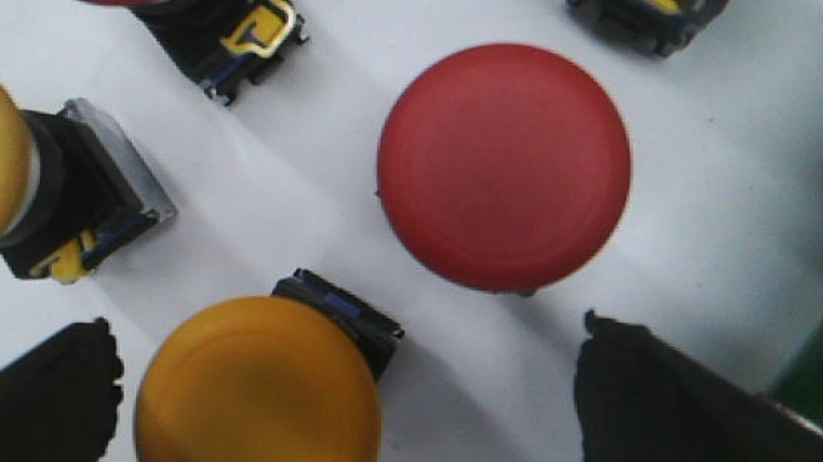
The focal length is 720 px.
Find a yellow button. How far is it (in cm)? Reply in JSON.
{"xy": [258, 418], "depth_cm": 10.9}
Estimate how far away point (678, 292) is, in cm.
17.6
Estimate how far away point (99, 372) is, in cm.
10.6
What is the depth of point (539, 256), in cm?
10.8
